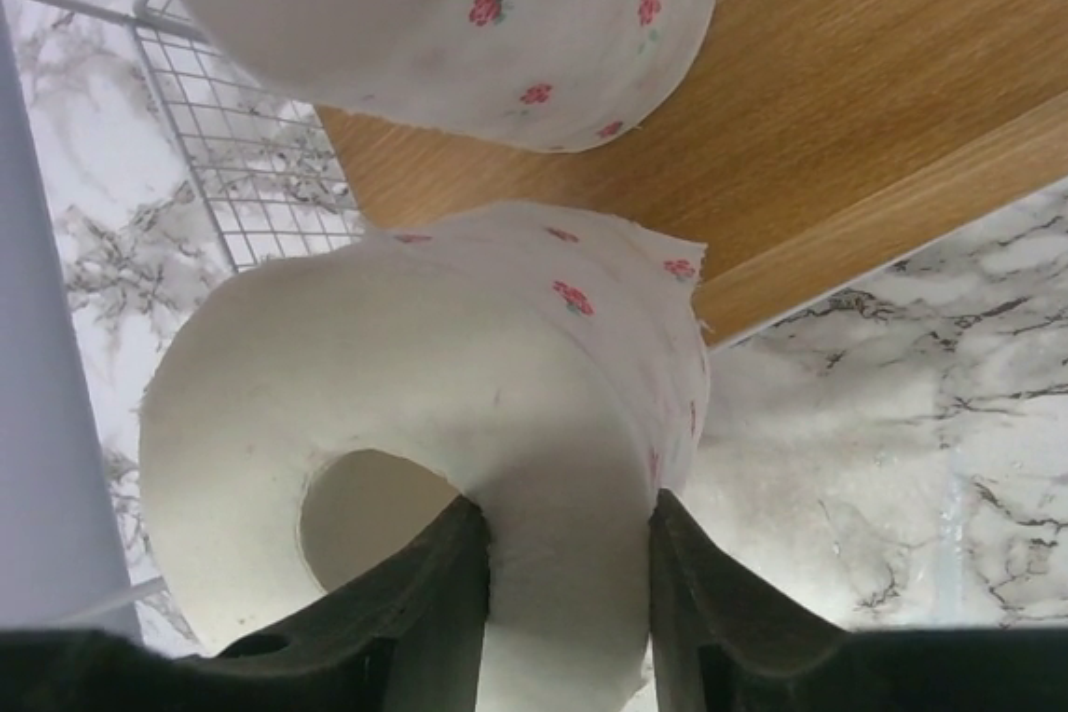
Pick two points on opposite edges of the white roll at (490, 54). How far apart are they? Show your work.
Actual span ~ 13.3 cm
Edges: (228, 54), (696, 54)
Span in pixels = 696 - 228 = 468 px
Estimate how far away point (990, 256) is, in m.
0.22
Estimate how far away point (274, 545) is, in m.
0.14
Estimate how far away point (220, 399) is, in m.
0.13
